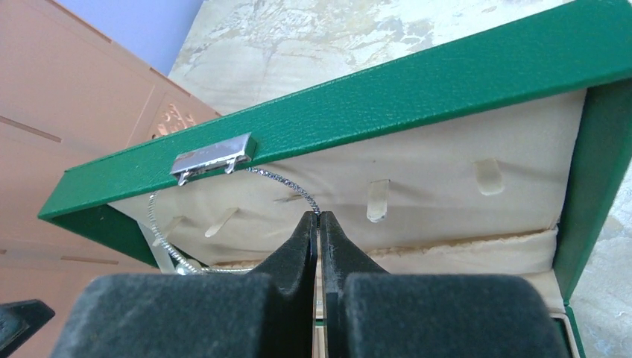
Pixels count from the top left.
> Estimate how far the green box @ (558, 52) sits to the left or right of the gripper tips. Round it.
2 in right, more or less.
